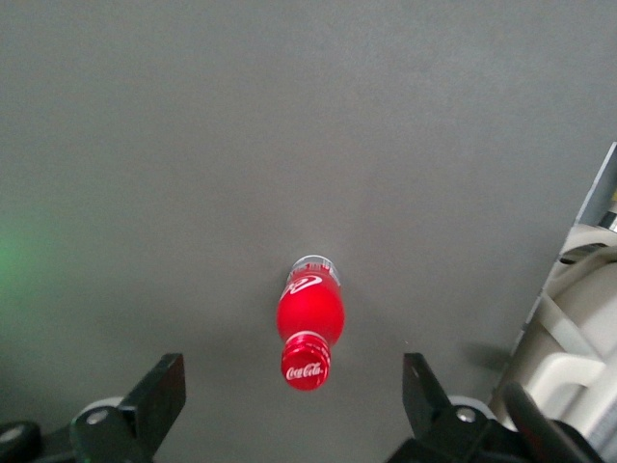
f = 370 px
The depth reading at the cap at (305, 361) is 20.0 cm.
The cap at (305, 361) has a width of 2.6 cm.
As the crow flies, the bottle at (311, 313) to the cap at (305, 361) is 4.8 cm.
